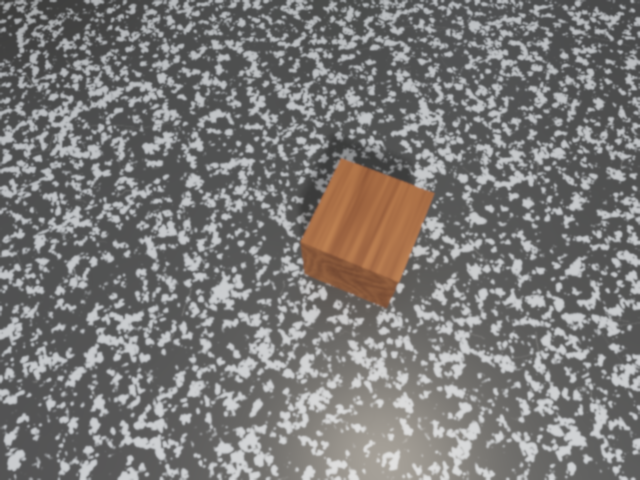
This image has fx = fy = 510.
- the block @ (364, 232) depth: 22.3 centimeters
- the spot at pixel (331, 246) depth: 22.1 centimeters
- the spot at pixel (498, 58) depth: 31.5 centimeters
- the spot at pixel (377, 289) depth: 23.6 centimeters
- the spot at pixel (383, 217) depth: 22.6 centimeters
